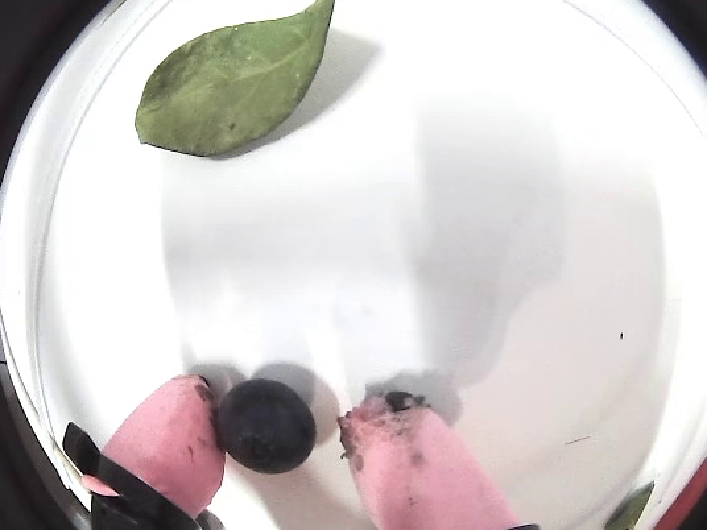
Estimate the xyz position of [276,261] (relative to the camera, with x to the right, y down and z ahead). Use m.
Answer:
(-0.022, -0.001, 0.128)

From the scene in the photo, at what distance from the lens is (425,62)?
5.30 inches

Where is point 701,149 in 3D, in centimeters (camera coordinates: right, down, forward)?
(9.4, -3.1, 13.7)

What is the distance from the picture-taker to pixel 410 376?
126mm

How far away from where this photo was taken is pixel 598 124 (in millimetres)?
135

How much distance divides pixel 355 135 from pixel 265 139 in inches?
1.00

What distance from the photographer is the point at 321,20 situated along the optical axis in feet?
0.429

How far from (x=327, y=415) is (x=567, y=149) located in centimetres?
9.7

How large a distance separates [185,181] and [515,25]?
0.332ft

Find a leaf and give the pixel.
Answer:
(234, 83)

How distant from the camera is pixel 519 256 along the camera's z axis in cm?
12.9

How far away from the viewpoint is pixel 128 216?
0.128 meters

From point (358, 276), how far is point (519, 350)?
47 millimetres

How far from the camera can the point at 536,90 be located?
13.5cm

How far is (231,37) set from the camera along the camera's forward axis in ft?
0.424
